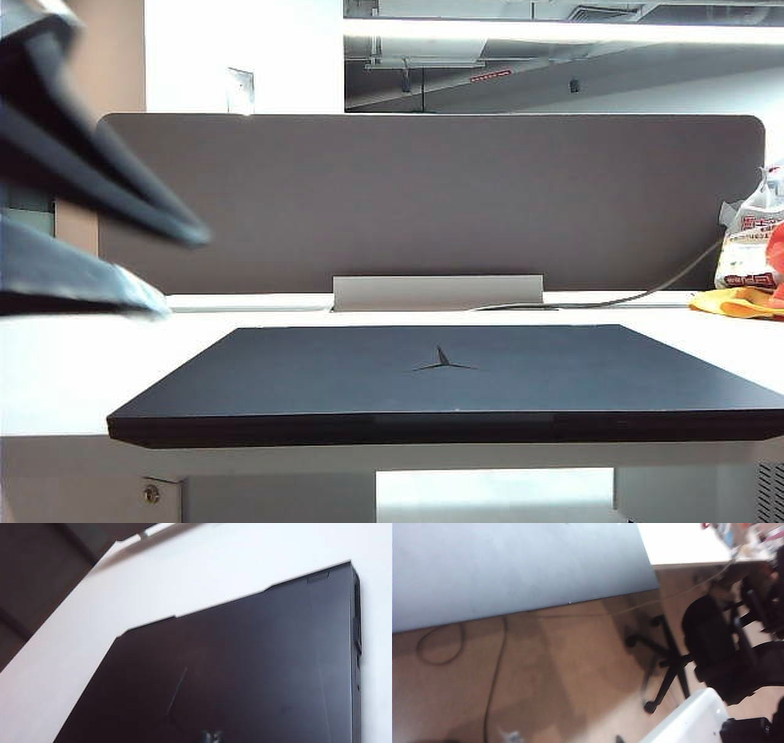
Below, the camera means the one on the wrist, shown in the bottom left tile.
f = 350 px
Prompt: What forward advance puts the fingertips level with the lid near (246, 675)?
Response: Roughly 178 millimetres.

